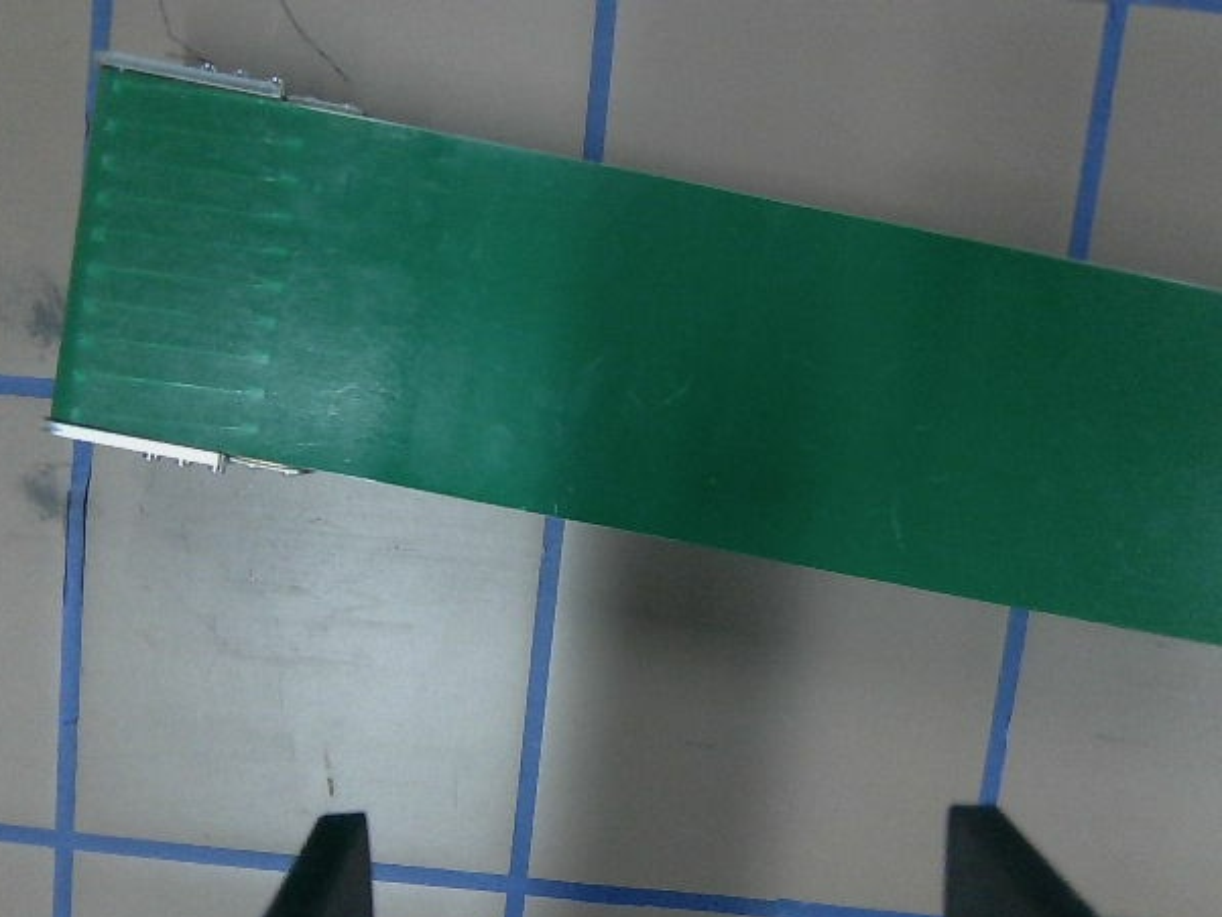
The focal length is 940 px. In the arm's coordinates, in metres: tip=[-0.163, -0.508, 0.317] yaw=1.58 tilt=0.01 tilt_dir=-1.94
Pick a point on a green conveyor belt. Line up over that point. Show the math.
Green conveyor belt: at (312, 289)
Spot straight below the gripper: (608, 540)
Gap right in the image: about -0.125 m
Gap up in the image: about 0.118 m
Image right, in the arm's axes = (cos(yaw), sin(yaw)) = (cos(1.58), sin(1.58)) = (-0.009, 1.000)
Image up, in the arm's axes = (-sin(yaw), cos(yaw)) = (-1.000, -0.009)
Move = gap right * image right + gap up * image up = -0.125 * (-0.009, 1.000) + 0.118 * (-1.000, -0.009) = (-0.117, -0.126) m
Goal = tip + move = (-0.163, -0.508) + (-0.117, -0.126) = (-0.280, -0.634) m
Length of the move = sqrt((-0.117)^2 + (-0.126)^2) = 0.172 m
Lined up before moving (within 0.02 m)? 0.172 >= 0.02, so no
